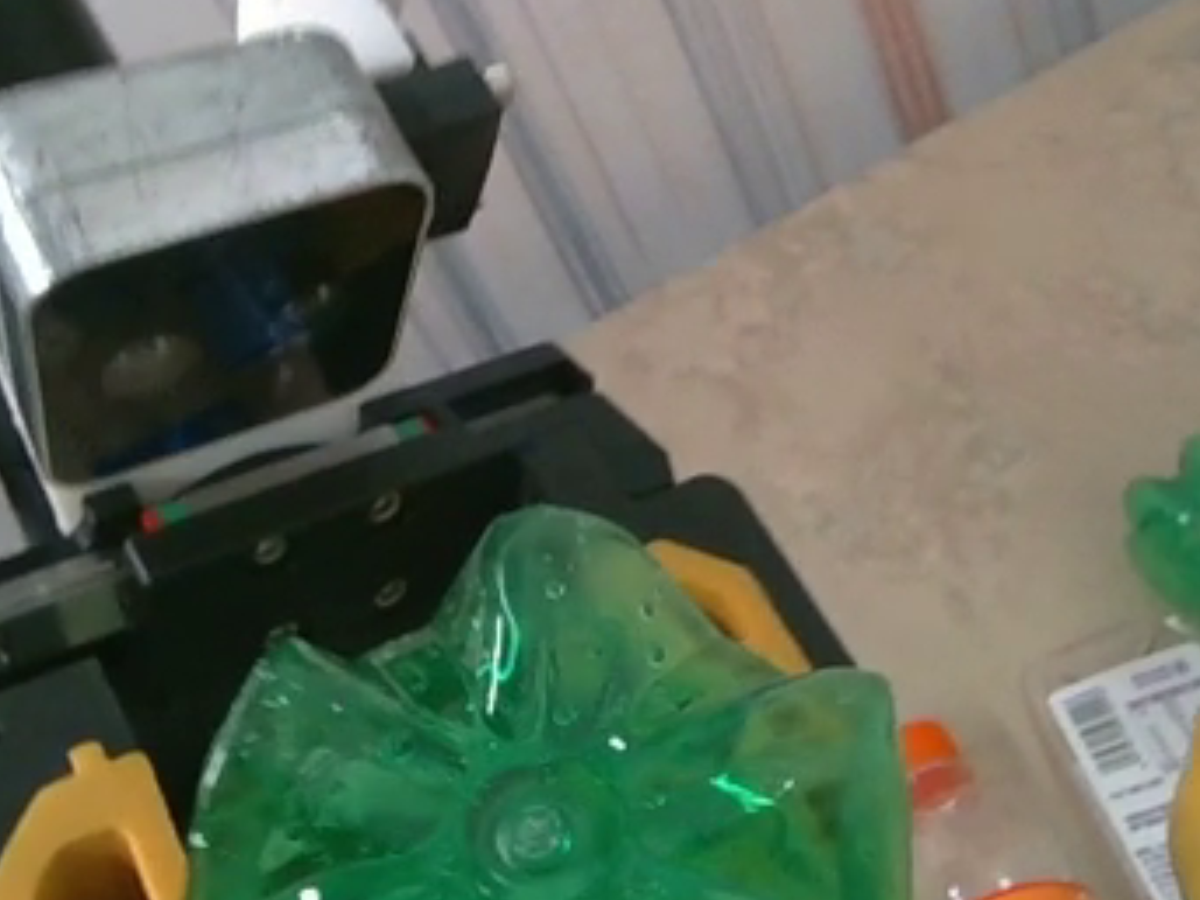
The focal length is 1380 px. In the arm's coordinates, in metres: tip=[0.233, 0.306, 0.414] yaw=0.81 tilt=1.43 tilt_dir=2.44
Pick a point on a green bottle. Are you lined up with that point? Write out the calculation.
Green bottle: pixel (551, 852)
Spot straight below the gripper: (514, 782)
Offset right in the picture ≈ 0.003 m
Offset up in the picture ≈ -0.006 m
Picture right, in the arm's axes = (cos(yaw), sin(yaw)) = (cos(0.81), sin(0.81)) = (0.689, 0.724)
Picture up, in the arm's axes = (-sin(yaw), cos(yaw)) = (-0.724, 0.689)
Move = offset right * picture right + offset up * picture up = 0.003 * (0.689, 0.724) + (-0.006) * (-0.724, 0.689) = (0.006, -0.002) m
New position = tip + move = (0.233, 0.306) + (0.006, -0.002) = (0.239, 0.304) m
Distance to move = sqrt(0.006^2 + (-0.002)^2) = 0.006 m
Lined up (within 0.02 m)? 0.006 < 0.02, so yes
